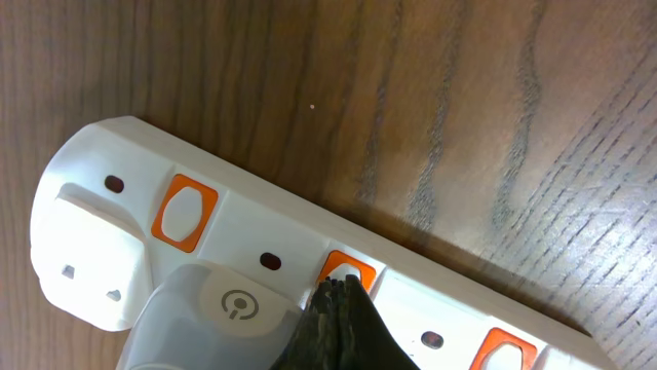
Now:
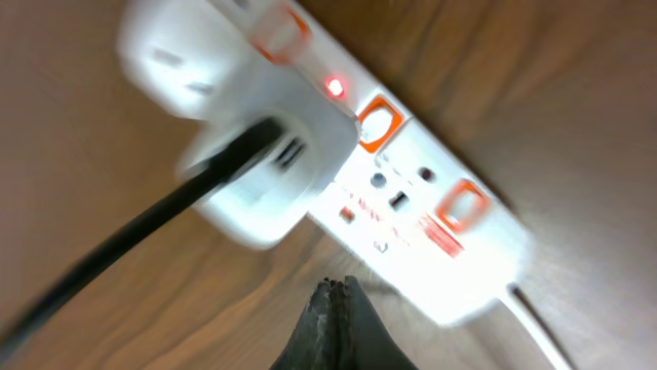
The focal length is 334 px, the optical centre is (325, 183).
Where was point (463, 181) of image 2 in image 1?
[490, 333]
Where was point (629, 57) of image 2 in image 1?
out of view
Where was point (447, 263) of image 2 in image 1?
out of view
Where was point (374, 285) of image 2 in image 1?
out of view
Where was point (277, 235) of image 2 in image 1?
out of view
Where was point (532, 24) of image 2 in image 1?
[518, 91]
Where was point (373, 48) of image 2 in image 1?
[313, 178]
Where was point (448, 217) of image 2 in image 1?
out of view
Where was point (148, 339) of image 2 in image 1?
out of view
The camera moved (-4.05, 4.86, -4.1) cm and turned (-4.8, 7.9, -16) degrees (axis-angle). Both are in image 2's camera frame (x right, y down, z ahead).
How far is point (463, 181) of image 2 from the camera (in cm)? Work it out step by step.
Same point in image 1: (490, 333)
Lens distortion: small
Without the rotation = (490, 333) rotated by (4.8, -7.9, 16) degrees = (393, 325)
Parallax in y = 325 - 181 = 144 px
Pixels from centre = 325 - 183 = 142 px
Depth = (focal length · move down - pixels from centre · move ahead) / parallax = (334 · 4.86 - 142 · (-4.1)) / 144 = (1623.24 - (-582.2)) / 144 = 2205.44 / 144 = 15.3 cm
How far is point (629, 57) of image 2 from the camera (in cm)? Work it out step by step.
Same point in image 1: out of view, so can't triangulate
Estimated depth ≈ 14.1 cm
